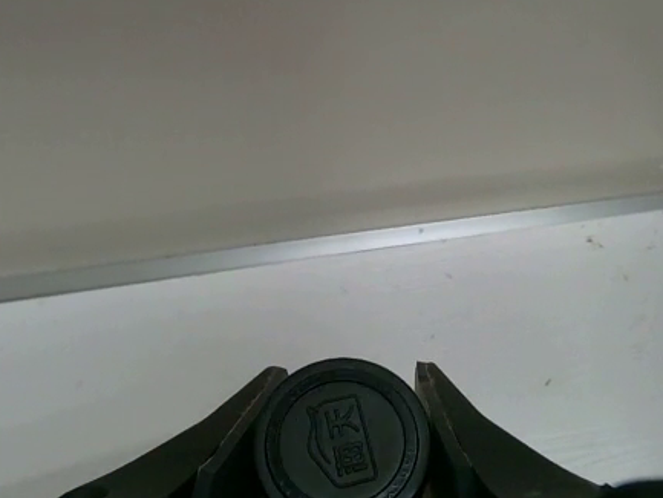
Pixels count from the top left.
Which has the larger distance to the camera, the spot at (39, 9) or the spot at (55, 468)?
the spot at (55, 468)
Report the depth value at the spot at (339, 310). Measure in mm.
490 mm
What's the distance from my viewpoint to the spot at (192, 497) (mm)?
73 mm
